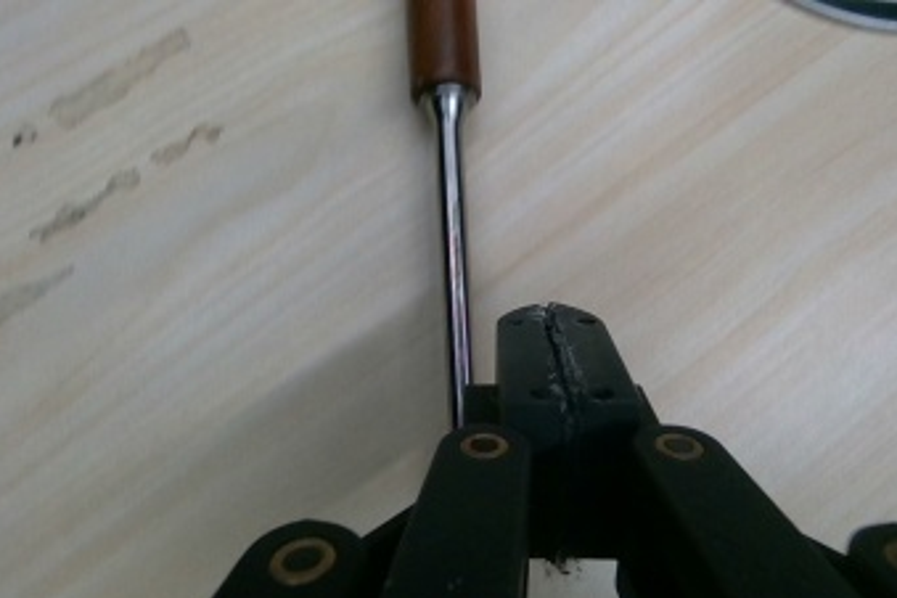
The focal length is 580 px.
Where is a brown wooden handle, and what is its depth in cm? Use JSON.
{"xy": [435, 41], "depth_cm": 13.7}
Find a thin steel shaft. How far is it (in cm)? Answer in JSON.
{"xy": [445, 99], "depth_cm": 13.8}
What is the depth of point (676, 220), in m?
0.15
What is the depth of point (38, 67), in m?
0.15
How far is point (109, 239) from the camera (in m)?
0.14
